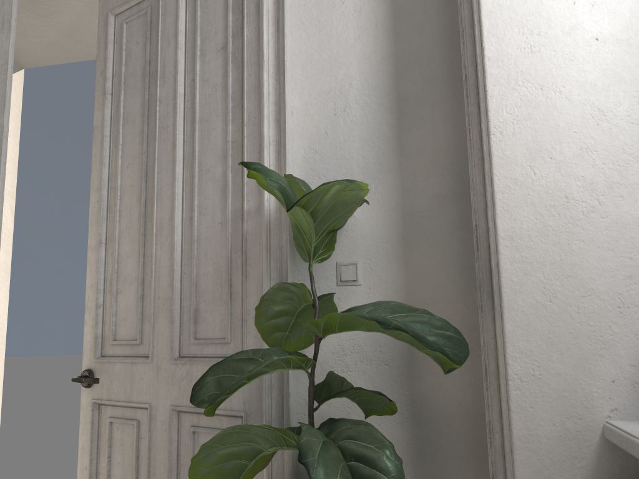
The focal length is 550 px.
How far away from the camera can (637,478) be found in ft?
4.05

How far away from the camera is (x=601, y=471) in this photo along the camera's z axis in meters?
1.25

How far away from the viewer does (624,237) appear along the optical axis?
131 centimetres

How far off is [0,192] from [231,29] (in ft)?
3.61

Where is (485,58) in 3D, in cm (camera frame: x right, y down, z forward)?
(44, -49, 145)

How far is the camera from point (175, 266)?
2138mm

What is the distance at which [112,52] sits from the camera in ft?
8.48

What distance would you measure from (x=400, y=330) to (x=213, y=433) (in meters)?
1.06

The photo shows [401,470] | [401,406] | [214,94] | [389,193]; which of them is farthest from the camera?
[214,94]

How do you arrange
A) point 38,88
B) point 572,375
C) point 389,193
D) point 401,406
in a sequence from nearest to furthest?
point 572,375 < point 401,406 < point 389,193 < point 38,88

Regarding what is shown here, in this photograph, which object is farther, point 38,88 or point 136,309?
point 38,88

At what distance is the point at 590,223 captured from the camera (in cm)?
133

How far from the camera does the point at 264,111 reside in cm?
194

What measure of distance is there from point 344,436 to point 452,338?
339 mm

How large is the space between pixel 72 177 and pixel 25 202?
3695 mm

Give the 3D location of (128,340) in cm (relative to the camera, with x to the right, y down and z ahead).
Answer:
(-78, 40, 228)

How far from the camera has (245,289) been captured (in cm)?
191

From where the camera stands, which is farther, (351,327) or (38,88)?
(38,88)

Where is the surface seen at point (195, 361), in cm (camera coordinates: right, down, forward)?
(-45, 42, 200)

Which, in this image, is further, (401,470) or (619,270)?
(619,270)

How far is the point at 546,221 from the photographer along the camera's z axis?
1.36 metres

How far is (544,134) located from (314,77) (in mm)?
858

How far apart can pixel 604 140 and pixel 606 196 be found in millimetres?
143
